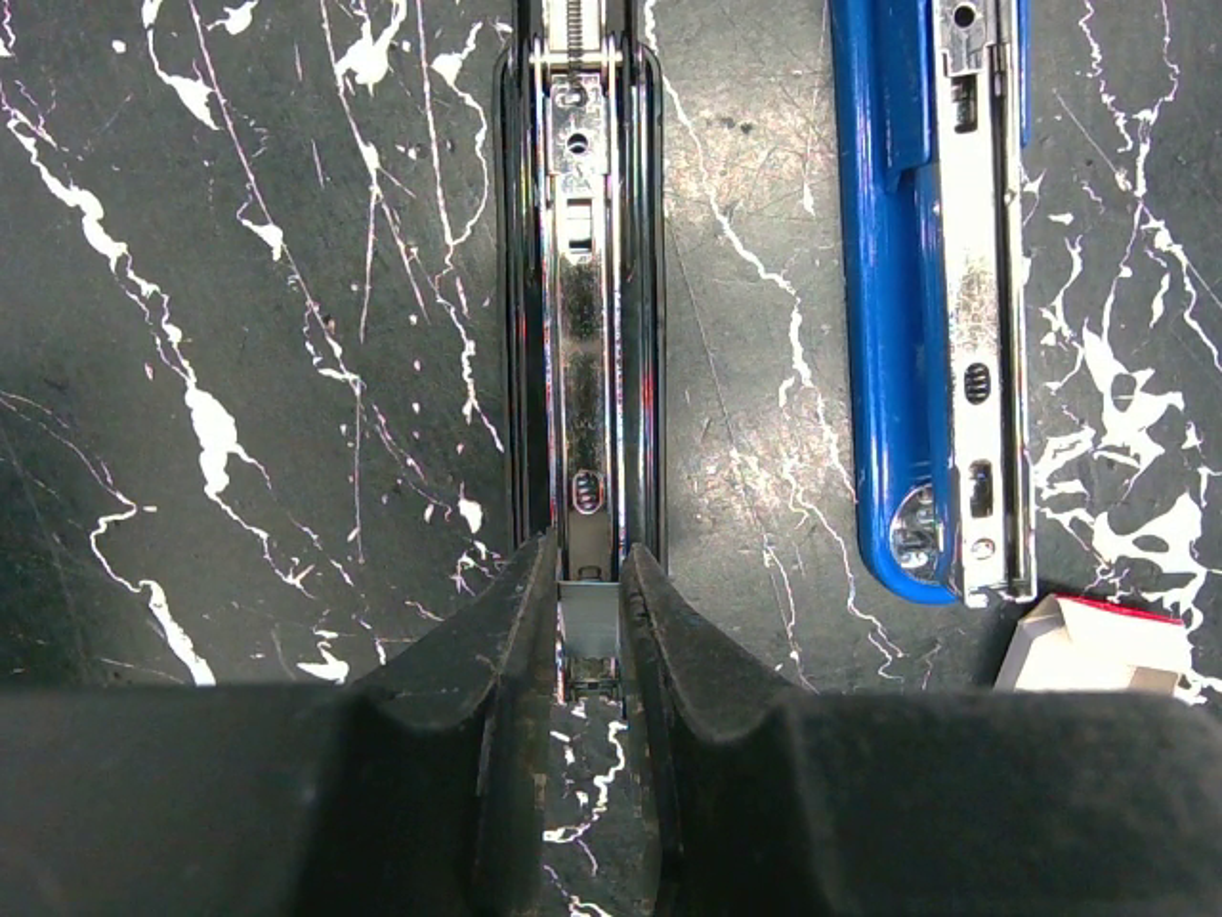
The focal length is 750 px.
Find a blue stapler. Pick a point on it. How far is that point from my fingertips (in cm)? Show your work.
Where the fingertips would meet: at (588, 558), depth: about 14.9 cm
Blue stapler: at (930, 71), depth: about 14.2 cm
Ahead = object depth - fingertip depth = 14.2 - 14.9 = -0.7 cm
Right of the fingertips: about 6.6 cm
Down from the fingertips: about -9.4 cm
Distance = sqrt(ahead^2 + right^2 + down^2) = sqrt((-0.7)^2 + 6.6^2 + (-9.4)^2) = 11.5 cm
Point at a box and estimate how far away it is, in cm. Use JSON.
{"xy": [1075, 644], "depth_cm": 19.0}
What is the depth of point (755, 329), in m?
0.182
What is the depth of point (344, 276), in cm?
18.0
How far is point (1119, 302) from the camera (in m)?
0.179
